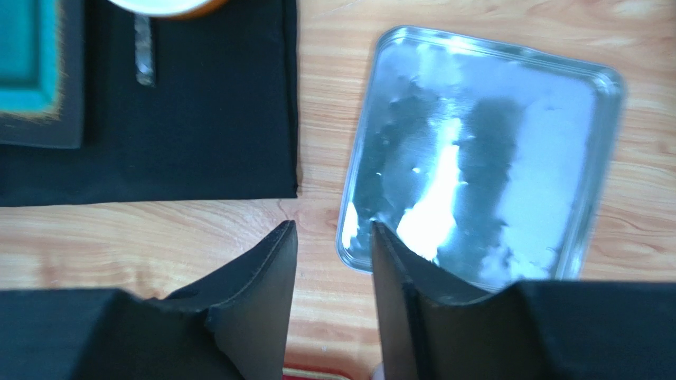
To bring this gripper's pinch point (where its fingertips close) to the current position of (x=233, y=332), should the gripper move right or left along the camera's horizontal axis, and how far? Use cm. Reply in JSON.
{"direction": "left", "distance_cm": 1.7}

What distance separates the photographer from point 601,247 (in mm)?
266

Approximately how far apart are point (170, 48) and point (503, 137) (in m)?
0.26

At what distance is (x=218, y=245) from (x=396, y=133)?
16.8cm

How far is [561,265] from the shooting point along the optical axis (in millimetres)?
265

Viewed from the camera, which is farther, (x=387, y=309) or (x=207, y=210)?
(x=207, y=210)

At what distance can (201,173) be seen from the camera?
26.1 centimetres

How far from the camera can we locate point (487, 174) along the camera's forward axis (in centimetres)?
26.4

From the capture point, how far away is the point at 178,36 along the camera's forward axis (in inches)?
10.00

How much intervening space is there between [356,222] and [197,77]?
0.541ft

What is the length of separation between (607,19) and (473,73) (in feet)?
0.35

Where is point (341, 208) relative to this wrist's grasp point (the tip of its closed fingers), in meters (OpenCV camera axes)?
(0.007, -0.001, 0.120)

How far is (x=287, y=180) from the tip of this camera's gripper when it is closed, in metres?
0.12

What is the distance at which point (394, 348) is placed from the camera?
8.5 cm

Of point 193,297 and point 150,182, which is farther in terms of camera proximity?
point 150,182

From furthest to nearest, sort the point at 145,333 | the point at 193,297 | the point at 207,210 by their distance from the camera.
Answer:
the point at 207,210
the point at 193,297
the point at 145,333

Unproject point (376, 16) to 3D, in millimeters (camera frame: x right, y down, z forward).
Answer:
(33, -131, 257)

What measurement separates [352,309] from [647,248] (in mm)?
237

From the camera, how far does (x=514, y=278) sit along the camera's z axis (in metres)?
0.27

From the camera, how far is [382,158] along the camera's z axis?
0.870ft

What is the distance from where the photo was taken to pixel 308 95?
263mm

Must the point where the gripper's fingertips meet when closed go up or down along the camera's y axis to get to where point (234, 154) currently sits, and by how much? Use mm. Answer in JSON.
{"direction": "up", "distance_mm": 43}

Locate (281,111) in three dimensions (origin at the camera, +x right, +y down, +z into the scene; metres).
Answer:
(-0.039, -0.058, 0.256)

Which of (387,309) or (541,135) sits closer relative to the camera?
(387,309)

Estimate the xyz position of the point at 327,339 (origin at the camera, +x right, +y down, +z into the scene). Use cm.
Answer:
(-0.5, 12.4, 27.9)

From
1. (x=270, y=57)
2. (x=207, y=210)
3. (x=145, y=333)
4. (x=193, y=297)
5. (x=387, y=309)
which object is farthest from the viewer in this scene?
(x=207, y=210)

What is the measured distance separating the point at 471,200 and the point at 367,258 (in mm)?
93
